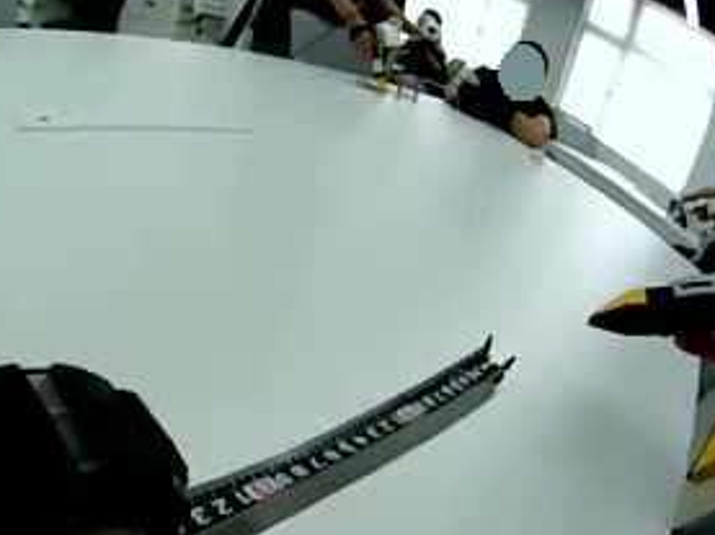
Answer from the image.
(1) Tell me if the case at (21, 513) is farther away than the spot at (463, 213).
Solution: No
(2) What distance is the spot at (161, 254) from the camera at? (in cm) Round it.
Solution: Roughly 32 centimeters from the viewpoint.
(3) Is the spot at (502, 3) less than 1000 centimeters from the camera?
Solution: Yes
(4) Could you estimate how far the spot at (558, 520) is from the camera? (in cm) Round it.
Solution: The camera is 26 centimeters from the spot at (558, 520).
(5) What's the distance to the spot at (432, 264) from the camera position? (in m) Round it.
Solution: 0.49 meters from the camera.
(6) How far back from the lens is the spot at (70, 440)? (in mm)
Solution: It's roughly 90 millimeters from the lens.
